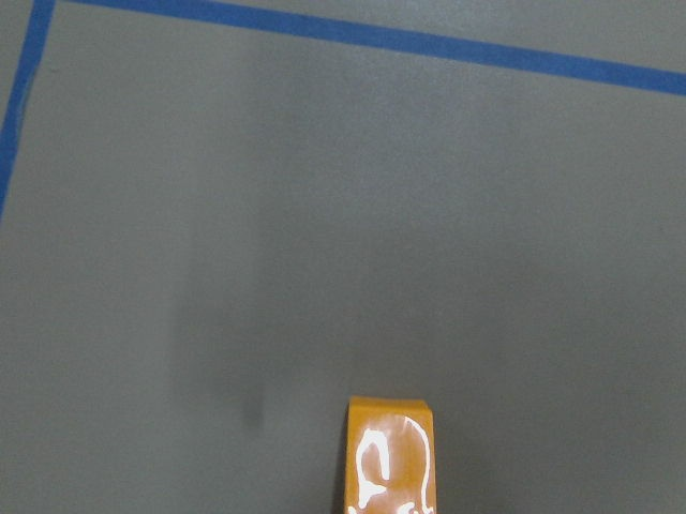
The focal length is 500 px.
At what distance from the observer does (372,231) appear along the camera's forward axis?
0.212m

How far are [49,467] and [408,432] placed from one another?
150 millimetres

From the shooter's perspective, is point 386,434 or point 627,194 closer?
point 386,434

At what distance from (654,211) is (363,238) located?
124mm

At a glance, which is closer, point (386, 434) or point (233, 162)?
point (386, 434)

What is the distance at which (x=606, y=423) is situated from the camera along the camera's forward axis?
0.203 meters

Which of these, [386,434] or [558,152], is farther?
[558,152]

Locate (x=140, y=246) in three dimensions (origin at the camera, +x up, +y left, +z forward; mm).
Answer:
(4, 87, 212)

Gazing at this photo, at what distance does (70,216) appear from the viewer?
0.214 metres

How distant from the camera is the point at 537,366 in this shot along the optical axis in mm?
206

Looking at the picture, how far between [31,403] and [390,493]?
0.153m

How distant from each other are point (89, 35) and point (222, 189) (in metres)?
0.093

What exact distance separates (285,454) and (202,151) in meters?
0.133

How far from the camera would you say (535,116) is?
0.215 m

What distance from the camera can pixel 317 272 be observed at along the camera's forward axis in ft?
0.690

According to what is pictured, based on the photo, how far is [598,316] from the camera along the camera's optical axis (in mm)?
207

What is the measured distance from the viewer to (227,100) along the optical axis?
0.217 m

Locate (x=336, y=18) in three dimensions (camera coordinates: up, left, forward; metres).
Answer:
(0.105, 0.004, 0.220)

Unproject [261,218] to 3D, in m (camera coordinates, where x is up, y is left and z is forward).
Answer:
(0.016, 0.036, 0.213)

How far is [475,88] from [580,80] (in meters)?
0.046

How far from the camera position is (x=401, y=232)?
0.211 m
